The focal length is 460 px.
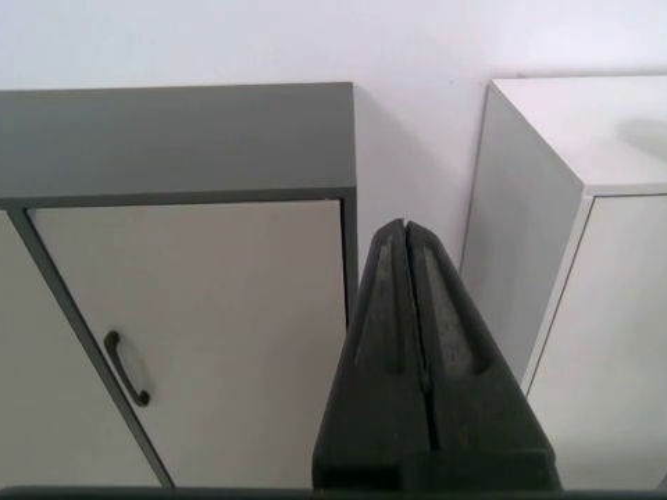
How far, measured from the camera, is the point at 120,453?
596 millimetres

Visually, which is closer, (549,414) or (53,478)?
(549,414)

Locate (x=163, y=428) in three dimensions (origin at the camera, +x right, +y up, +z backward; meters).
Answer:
(-0.202, -0.214, -0.561)

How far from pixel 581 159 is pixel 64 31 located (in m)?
0.591

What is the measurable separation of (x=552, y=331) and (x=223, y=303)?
0.321m

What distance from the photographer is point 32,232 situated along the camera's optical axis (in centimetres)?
39.0

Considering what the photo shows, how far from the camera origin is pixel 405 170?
654 millimetres

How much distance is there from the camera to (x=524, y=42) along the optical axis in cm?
54.7

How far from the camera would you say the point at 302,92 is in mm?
560

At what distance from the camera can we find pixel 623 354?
1.489ft

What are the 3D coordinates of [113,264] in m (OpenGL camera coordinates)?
(-0.189, -0.013, -0.410)

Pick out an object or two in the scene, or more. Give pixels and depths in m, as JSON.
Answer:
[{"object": "dark-topped cabinet", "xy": [202, 304], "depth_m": 0.435}]

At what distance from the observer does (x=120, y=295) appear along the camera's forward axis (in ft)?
1.413

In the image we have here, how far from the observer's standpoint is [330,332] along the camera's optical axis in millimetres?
453

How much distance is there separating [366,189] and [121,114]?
326 millimetres

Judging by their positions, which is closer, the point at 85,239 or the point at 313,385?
the point at 85,239

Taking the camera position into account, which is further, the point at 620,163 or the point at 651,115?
the point at 651,115

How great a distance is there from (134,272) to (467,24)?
46.2 cm
